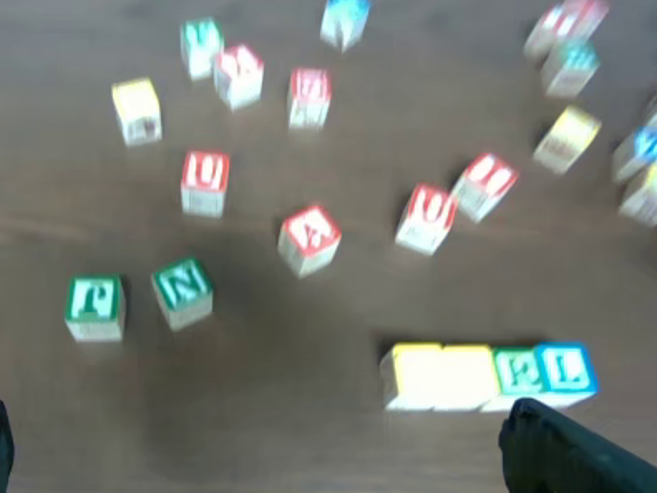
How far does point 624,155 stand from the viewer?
47.0cm

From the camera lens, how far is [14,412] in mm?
290

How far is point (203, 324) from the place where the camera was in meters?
0.341

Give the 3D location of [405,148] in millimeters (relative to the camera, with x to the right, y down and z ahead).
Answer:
(61, -80, 452)

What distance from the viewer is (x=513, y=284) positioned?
1.327 ft

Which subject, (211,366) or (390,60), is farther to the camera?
(390,60)

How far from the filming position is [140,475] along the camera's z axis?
0.289 meters

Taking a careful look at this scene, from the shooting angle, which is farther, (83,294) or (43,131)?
(43,131)

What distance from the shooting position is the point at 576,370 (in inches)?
13.60

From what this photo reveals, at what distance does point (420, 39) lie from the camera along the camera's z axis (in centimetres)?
52.7

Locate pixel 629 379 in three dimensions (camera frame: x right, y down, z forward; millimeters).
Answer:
(196, 87, 385)

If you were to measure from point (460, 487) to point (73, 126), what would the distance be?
0.367 metres

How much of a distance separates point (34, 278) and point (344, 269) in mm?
209

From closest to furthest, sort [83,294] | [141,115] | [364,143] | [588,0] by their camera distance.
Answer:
[83,294], [141,115], [364,143], [588,0]

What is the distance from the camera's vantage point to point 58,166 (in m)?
0.378

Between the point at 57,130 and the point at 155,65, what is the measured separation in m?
0.105

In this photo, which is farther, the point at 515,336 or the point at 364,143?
the point at 364,143

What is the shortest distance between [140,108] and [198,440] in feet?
0.777

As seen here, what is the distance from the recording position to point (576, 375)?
0.343 m

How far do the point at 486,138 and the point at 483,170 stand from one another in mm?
73

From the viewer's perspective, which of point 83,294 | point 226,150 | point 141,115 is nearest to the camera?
point 83,294

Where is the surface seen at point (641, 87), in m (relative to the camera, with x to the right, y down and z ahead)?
(0.290, -0.150, 0.546)

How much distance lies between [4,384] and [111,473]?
0.279ft
